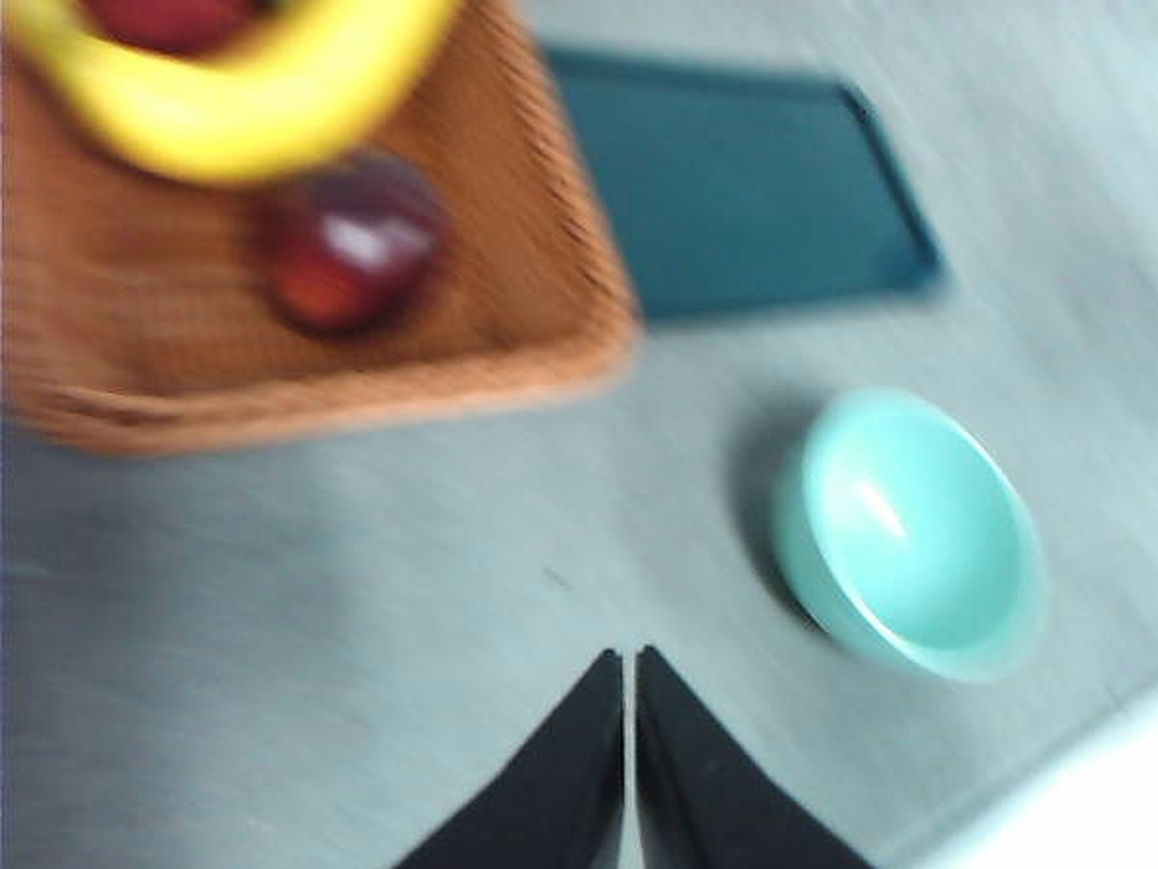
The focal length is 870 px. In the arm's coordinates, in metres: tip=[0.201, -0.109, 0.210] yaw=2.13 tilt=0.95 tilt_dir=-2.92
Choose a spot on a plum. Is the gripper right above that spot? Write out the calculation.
Plum: pixel (351, 239)
Spot straight below the gripper: (378, 833)
Error right in the picture ≈ -0.046 m
Error up in the picture ≈ 0.168 m
Picture right, in the arm's axes = (cos(yaw), sin(yaw)) = (cos(2.13), sin(2.13)) = (-0.531, 0.848)
Picture up, in the arm's axes = (-sin(yaw), cos(yaw)) = (-0.848, -0.531)
Move = error right * picture right + error up * picture up = -0.046 * (-0.531, 0.848) + 0.168 * (-0.848, -0.531) = (-0.118, -0.128) m
Goal = tip + move = (0.201, -0.109) + (-0.118, -0.128) = (0.083, -0.237) m
Distance to move = sqrt((-0.118)^2 + (-0.128)^2) = 0.174 m
Lined up (within 0.02 m)? 0.174 >= 0.02, so no
